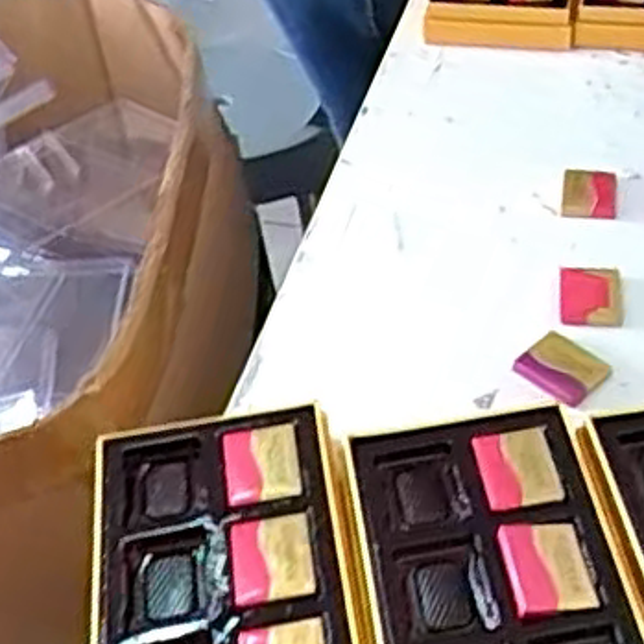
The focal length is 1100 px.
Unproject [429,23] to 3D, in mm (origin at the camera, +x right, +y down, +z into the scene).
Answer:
(77, -216, 781)

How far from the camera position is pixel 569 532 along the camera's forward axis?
1.458 feet

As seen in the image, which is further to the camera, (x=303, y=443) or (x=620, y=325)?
(x=620, y=325)

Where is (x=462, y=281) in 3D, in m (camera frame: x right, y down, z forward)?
(0.079, -0.023, 0.618)

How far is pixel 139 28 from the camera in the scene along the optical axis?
918 millimetres

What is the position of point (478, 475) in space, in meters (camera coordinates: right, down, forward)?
(0.067, 0.065, 0.470)

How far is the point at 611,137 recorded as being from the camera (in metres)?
0.682

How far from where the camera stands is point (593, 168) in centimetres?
66.2

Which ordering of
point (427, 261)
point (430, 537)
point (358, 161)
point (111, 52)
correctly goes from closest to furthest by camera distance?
point (430, 537) < point (427, 261) < point (358, 161) < point (111, 52)

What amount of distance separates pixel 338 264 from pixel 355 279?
1.5 centimetres

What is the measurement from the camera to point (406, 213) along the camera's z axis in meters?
0.643

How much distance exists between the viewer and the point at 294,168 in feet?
4.163

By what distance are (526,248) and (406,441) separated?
0.185 m

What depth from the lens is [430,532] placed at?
459 mm

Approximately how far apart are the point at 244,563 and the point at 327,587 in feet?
0.118

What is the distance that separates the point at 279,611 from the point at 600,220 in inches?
12.35

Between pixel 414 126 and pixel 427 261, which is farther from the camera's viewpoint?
pixel 414 126

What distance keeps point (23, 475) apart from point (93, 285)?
23.8 centimetres

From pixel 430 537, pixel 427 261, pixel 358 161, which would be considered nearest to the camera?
pixel 430 537

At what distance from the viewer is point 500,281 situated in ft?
2.004

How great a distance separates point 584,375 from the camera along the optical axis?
53.6cm

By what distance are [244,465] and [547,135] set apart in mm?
322

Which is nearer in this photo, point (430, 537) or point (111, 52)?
point (430, 537)
